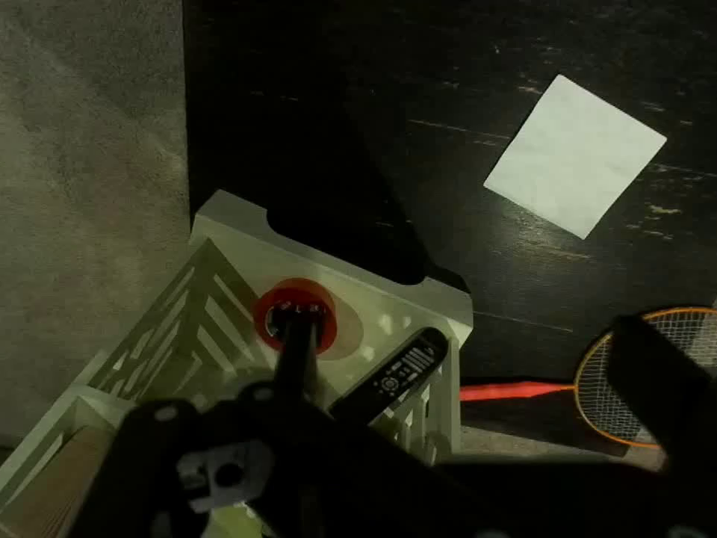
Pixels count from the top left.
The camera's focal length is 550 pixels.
| pixel (518, 341) depth from viewpoint | 0.9 m |
| depth at pixel (91, 88) | 1.2 m |
| distance from camera to pixel (602, 211) | 0.7 m |
| pixel (151, 169) z-depth | 1.3 m |
| pixel (528, 22) z distance from camera | 0.6 m |
| pixel (46, 390) camera depth | 1.8 m |
| sensor-to-pixel (90, 350) distance | 1.7 m |
